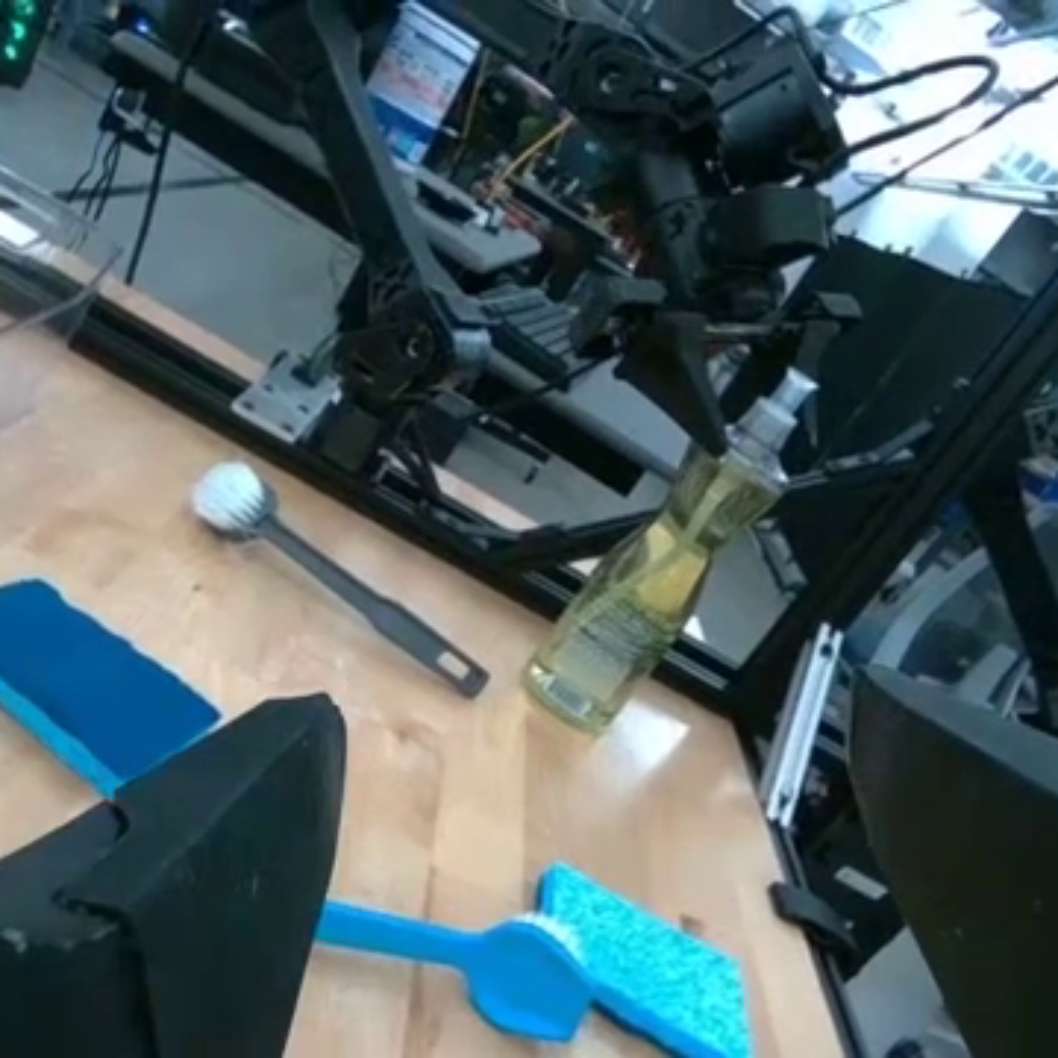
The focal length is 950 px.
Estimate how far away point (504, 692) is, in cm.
57.7
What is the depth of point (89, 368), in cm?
63.3
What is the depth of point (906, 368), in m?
4.42
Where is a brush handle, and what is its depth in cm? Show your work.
Position in the image: (409, 633)
Edges: (264, 526), (482, 687)
Span in pixels = √((482 − 264)² + (687 − 526)²) = 271 px
Real span ≈ 15.6 cm
Distance = focal length × real span ÷ span in pixels = 950 × 15.6 ÷ 271 = 54.7 cm
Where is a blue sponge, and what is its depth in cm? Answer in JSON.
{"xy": [101, 703], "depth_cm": 37.0}
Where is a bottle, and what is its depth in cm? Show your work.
Position in the image: (624, 618)
Edges: (555, 713), (802, 377)
Span in pixels = √((802 − 555)² + (713 − 377)²) = 417 px
Real span ≈ 24.7 cm
Distance = focal length × real span ÷ span in pixels = 950 × 24.7 ÷ 417 = 56.3 cm
